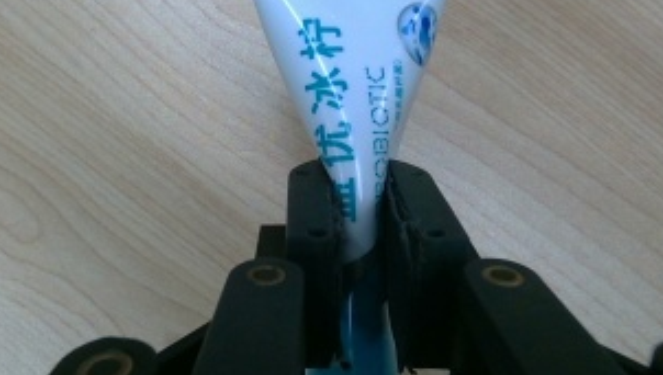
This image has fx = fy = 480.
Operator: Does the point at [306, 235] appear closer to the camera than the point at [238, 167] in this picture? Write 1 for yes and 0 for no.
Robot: 1
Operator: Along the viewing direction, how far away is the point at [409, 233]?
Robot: 81 mm
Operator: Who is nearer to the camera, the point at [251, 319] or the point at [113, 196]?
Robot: the point at [251, 319]
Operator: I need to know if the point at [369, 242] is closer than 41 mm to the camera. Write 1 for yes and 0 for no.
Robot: 0
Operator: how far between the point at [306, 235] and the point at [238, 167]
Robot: 81 mm
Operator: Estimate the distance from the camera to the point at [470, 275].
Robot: 72 mm
